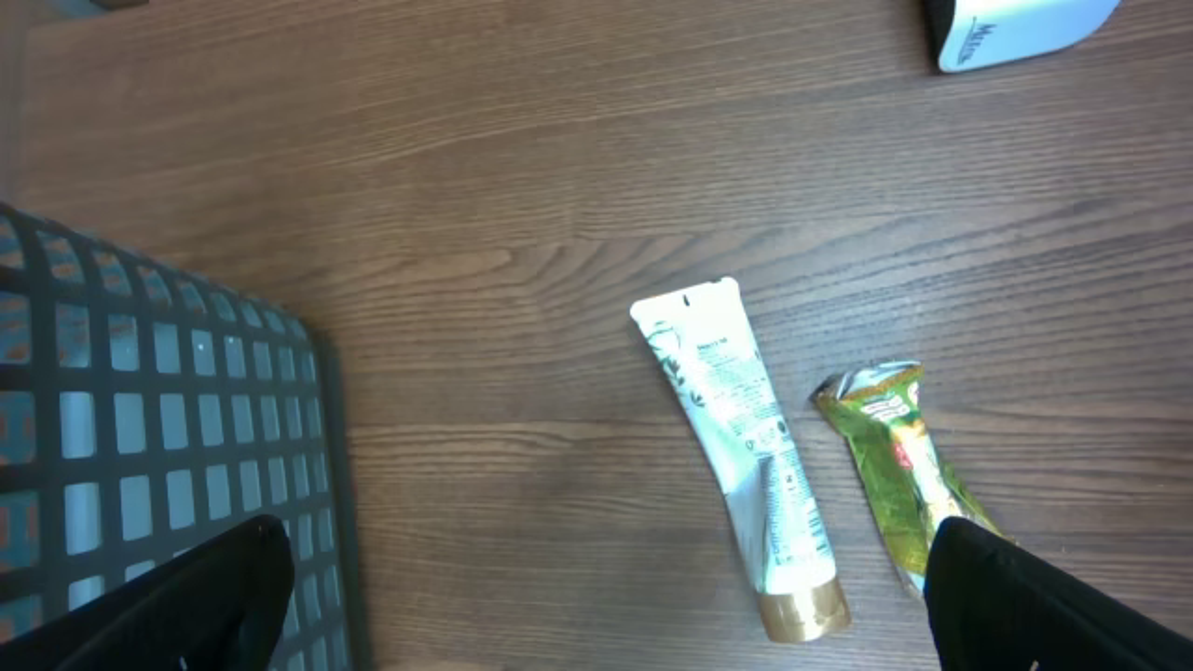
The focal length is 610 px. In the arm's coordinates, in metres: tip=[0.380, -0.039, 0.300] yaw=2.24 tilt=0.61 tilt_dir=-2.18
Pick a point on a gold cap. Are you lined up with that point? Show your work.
Gold cap: at (806, 616)
Where the gripper would land if lowered straight down: (689, 448)
Gap right in the picture ≈ 0.066 m
Gap up in the picture ≈ -0.086 m
Picture right, in the arm's axes = (cos(yaw), sin(yaw)) = (cos(2.24), sin(2.24)) = (-0.620, 0.784)
Picture up, in the arm's axes = (-sin(yaw), cos(yaw)) = (-0.784, -0.620)
Move = gap right × picture right + gap up × picture up = 0.066 × (-0.620, 0.784) + (-0.086) × (-0.784, -0.620) = (0.027, 0.105) m
New position = tip + move = (0.380, -0.039) + (0.027, 0.105) = (0.407, 0.066) m
Distance to move = √(0.027² + 0.105²) = 0.108 m
Lined up (within 0.02 m)? 0.108 ≥ 0.02, so no
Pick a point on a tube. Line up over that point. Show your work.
Tube: at (694, 323)
Where the gripper would land if lowered straight down: (689, 448)
Gap right in the picture ≈ 0.005 m
Gap up in the picture ≈ 0.077 m
Picture right, in the arm's axes = (cos(yaw), sin(yaw)) = (cos(2.24), sin(2.24)) = (-0.620, 0.784)
Picture up, in the arm's axes = (-sin(yaw), cos(yaw)) = (-0.784, -0.620)
Move = gap right × picture right + gap up × picture up = 0.005 × (-0.620, 0.784) + 0.077 × (-0.784, -0.620) = (-0.063, -0.044) m
New position = tip + move = (0.380, -0.039) + (-0.063, -0.044) = (0.317, -0.083) m
Distance to move = √((-0.063)² + (-0.044)²) = 0.077 m
Lined up before the move (within 0.02 m)? 0.077 ≥ 0.02, so no
